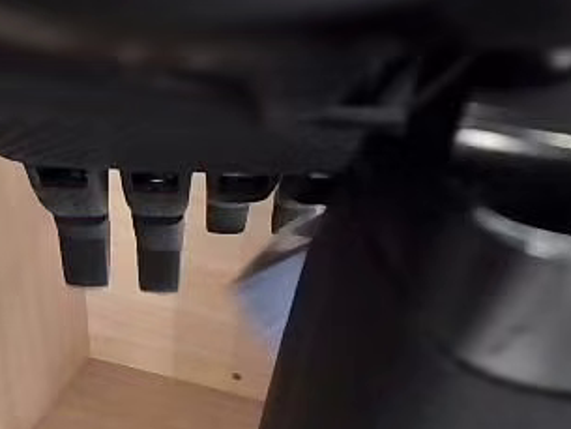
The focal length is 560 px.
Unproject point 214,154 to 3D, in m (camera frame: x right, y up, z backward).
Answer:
(-0.009, 0.008, -0.072)

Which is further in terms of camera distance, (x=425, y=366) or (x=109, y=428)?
(x=109, y=428)

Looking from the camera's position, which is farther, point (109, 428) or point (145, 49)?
point (109, 428)

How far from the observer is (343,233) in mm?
63

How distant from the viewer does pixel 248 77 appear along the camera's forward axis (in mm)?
53

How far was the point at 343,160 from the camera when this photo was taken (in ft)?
0.227

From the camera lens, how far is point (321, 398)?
0.061 m

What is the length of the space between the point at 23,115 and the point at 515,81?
0.050 meters

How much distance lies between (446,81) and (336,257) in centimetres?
2.0

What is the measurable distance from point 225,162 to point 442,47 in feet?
0.103

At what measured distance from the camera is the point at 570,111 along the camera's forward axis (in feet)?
0.174

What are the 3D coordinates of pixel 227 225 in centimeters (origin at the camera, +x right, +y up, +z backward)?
(-2.0, -0.4, -19.1)

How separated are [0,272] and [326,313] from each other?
57.7 cm

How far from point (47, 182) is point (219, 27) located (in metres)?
0.078

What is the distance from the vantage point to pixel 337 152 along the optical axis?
6.7 centimetres

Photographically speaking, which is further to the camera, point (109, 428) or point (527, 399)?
point (109, 428)

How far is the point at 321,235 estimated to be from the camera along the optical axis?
2.74 inches

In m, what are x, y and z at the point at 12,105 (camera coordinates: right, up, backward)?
(-0.029, 0.012, -0.058)

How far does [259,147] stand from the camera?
0.216 feet

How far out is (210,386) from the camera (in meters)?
0.721

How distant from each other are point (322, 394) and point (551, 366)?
0.073 ft
